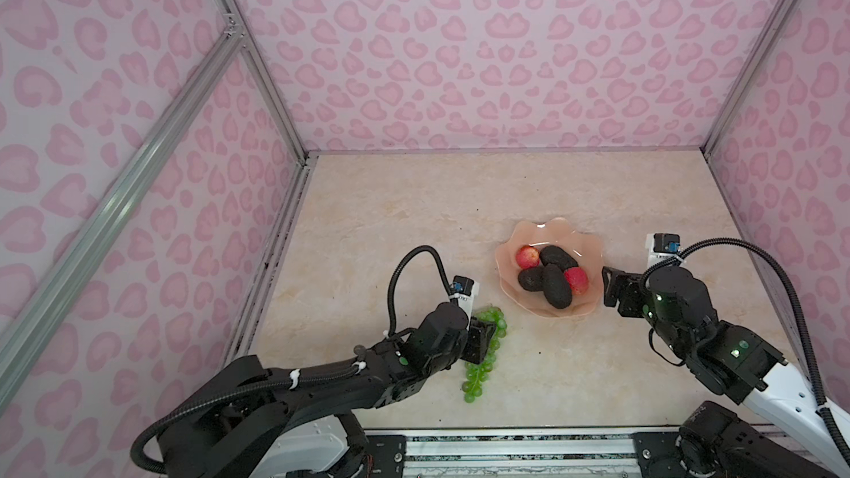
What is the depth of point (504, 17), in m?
0.974
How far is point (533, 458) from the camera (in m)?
0.759
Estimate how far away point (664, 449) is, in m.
0.752
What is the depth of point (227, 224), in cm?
94.6
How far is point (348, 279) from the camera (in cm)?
98.8
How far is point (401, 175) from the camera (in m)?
1.194
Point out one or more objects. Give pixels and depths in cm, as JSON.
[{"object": "red apple near grapes", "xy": [527, 256], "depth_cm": 94.6}, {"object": "dark avocado", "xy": [556, 286], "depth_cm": 87.8}, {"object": "dark avocado", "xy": [530, 278], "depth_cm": 91.6}, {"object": "red apple", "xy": [578, 281], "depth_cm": 90.0}, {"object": "aluminium base rail", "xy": [613, 458], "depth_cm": 75.8}, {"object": "pink scalloped fruit bowl", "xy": [588, 249], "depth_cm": 100.6}]
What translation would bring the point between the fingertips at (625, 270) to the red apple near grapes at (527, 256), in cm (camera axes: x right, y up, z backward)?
-16.3, 0.1, -16.2
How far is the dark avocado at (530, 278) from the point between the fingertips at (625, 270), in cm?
21.1
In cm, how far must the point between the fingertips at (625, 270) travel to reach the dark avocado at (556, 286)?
15.5
